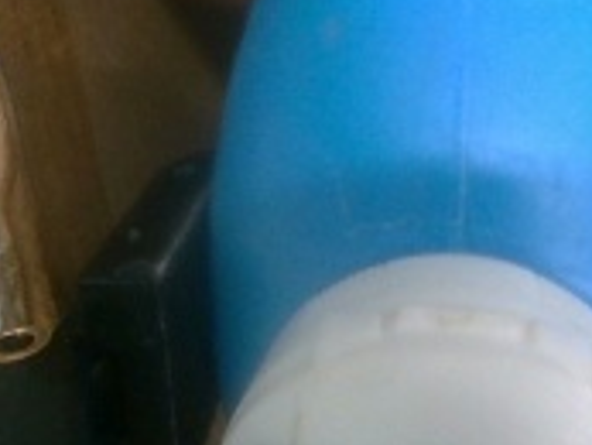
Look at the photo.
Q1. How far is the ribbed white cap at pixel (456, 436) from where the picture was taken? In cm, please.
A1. Somewhere near 5.4 cm.

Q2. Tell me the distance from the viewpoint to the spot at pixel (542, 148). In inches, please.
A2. Roughly 2.6 in from the viewpoint.

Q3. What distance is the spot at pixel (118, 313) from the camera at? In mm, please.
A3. The spot at pixel (118, 313) sits about 76 mm away.

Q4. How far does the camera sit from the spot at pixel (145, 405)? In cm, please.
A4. Approximately 8.0 cm.

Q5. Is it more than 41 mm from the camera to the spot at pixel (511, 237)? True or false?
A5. True.

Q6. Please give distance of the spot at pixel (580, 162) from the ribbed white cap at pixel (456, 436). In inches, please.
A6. Somewhere around 1.1 in.

